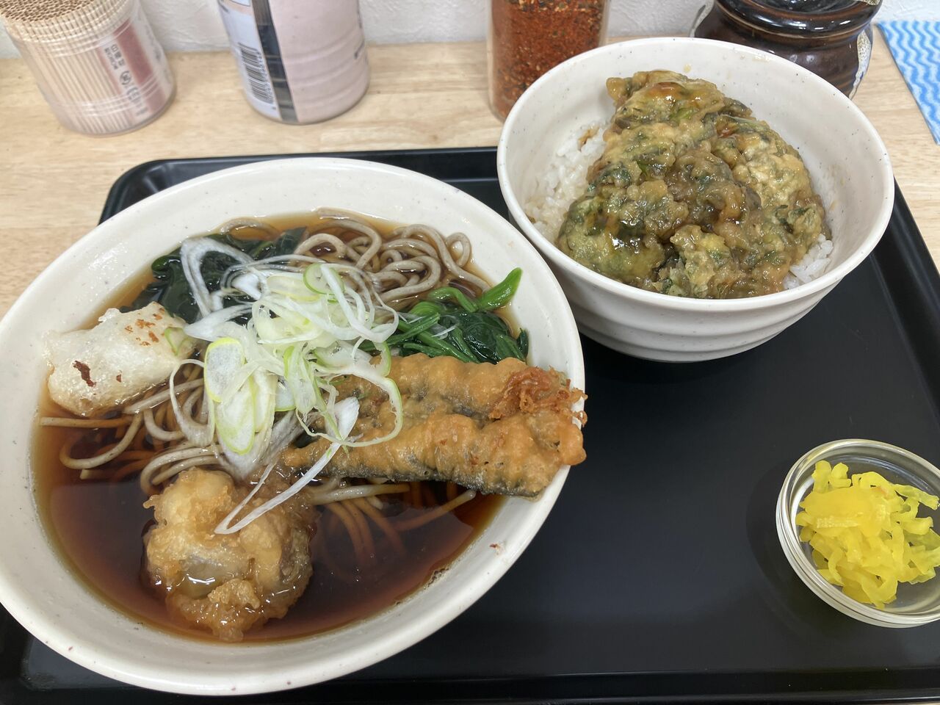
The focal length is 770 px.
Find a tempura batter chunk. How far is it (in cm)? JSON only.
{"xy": [227, 560], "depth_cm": 25.6}
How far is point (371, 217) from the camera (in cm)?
34.2
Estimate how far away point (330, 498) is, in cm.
28.1
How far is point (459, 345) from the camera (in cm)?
29.9
